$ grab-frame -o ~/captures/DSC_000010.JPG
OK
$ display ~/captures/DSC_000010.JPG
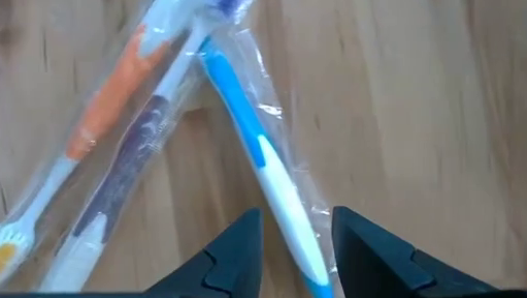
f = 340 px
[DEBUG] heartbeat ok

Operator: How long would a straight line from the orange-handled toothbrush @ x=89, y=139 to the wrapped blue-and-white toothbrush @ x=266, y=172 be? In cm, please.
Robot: Somewhere around 7.4 cm.
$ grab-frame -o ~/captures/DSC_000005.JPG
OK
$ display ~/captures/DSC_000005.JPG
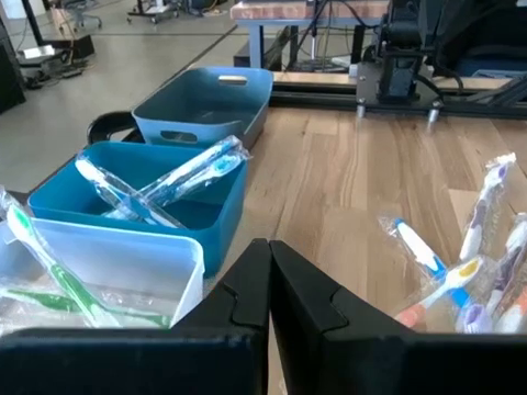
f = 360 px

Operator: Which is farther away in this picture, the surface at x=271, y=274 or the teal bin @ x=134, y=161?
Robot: The teal bin @ x=134, y=161, by depth.
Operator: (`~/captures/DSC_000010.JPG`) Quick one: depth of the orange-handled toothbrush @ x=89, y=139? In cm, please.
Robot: Estimated at 13.6 cm.
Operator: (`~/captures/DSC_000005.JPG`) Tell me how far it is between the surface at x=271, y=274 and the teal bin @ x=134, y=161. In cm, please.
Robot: Around 35.6 cm.
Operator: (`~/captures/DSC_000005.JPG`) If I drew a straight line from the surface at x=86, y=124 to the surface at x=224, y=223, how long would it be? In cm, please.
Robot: Just about 280.3 cm.
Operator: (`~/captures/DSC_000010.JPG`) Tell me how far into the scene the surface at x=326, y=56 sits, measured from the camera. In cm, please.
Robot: 13.6 cm.
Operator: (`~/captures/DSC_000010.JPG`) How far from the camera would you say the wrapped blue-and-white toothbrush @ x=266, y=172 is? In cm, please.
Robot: Approximately 12.4 cm.
